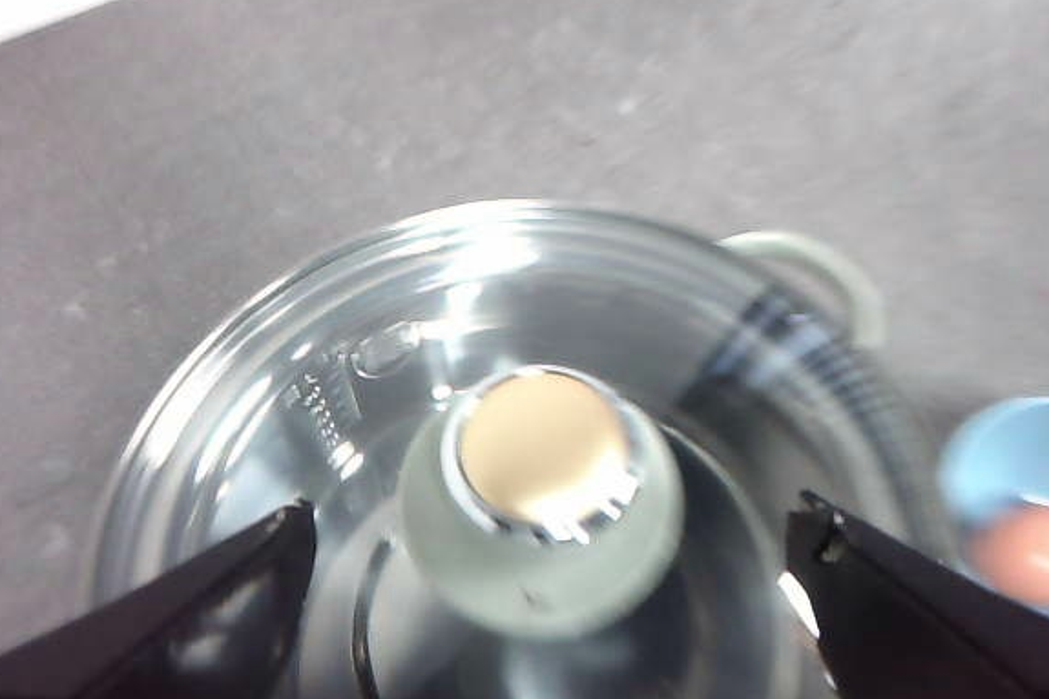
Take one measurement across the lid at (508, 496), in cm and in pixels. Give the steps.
Physical size ≈ 24.3 cm
Edges: (110, 496), (929, 496)
Apparent size = 929 - 110 = 819 px
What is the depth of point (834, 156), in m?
0.504
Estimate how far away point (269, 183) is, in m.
0.475
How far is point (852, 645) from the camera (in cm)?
11.3
